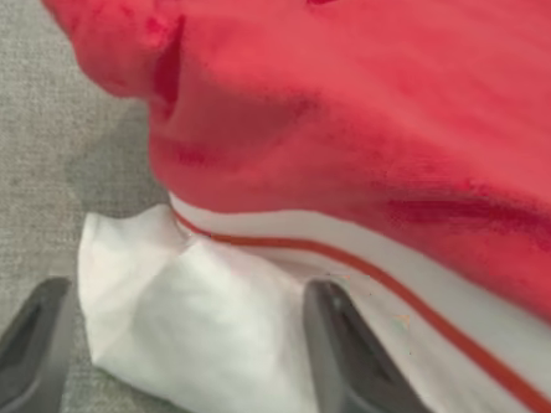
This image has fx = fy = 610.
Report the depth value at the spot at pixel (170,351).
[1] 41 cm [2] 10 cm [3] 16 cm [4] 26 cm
[2]
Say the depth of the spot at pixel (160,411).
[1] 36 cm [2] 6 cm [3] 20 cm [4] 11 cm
[4]
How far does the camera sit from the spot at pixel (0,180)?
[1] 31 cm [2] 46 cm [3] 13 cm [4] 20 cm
[3]
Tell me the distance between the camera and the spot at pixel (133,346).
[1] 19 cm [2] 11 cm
[2]
